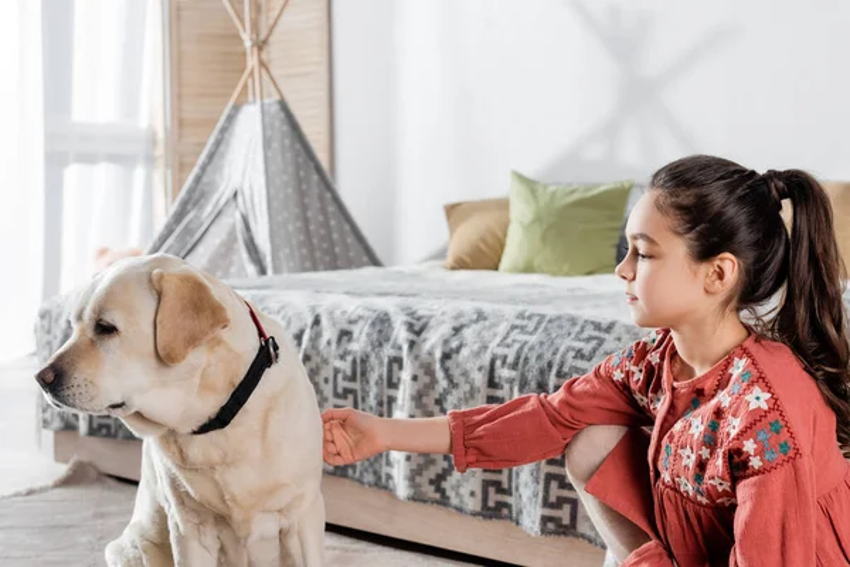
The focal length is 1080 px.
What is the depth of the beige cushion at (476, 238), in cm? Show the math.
Endpoints: (476, 200), (476, 269)
Real span: about 24.8 cm
Span in pixels = 269 - 200 = 69 px
Distance = focal length * real span / span in pixels = 1080 * 24.8 / 69 = 388.2 cm
